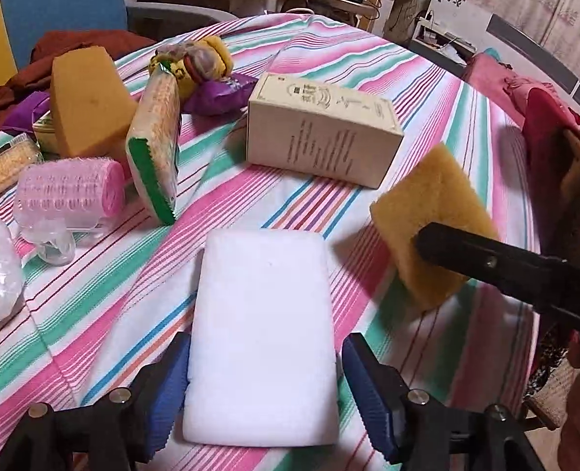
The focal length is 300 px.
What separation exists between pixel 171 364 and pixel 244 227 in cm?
9.1

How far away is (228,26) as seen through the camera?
36.4 cm

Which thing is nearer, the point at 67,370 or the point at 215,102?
the point at 67,370

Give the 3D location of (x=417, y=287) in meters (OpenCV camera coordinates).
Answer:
(0.065, 0.025, 0.139)

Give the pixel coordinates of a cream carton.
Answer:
(323,128)

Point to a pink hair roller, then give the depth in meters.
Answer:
(70, 194), 0.124 meters

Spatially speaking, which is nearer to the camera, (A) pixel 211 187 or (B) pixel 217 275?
(B) pixel 217 275

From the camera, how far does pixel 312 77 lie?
310 mm

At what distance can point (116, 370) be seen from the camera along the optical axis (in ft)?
0.32

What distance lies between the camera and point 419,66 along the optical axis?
472 millimetres

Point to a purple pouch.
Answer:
(219, 95)

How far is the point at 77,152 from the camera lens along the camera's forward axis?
0.14m

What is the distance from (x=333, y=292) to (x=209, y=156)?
0.13 m

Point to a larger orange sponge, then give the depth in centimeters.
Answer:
(89,104), 13.9 centimeters

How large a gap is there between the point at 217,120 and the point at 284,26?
363 millimetres

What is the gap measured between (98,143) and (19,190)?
0.186ft

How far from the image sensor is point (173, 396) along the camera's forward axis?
80 mm

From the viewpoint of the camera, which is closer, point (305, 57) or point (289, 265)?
point (289, 265)

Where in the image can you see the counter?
[443,114]

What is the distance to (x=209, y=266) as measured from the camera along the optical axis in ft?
0.41

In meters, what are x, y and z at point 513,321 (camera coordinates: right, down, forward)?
(0.158, 0.055, 0.157)

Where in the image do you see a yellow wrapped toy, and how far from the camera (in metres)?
(197, 61), 0.202 metres

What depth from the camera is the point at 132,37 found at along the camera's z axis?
43.9cm
